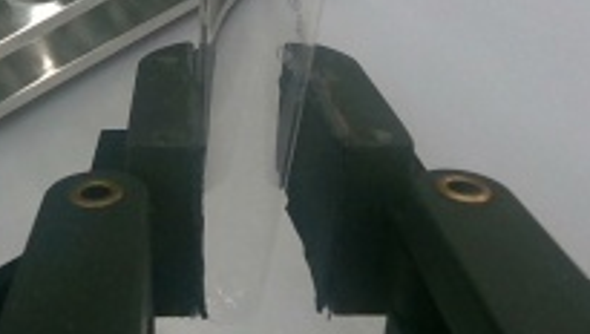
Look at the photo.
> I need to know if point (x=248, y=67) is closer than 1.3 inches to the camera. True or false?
False.
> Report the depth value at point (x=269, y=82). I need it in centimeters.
Around 6.9 centimeters.
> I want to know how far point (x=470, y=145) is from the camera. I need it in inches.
9.2 inches or so.
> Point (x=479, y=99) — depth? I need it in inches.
Somewhere near 9.6 inches.
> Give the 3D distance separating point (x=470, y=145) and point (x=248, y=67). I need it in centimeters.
That's roughly 17.8 centimeters.
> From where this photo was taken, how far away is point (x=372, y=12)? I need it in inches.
I'd estimate 10.5 inches.
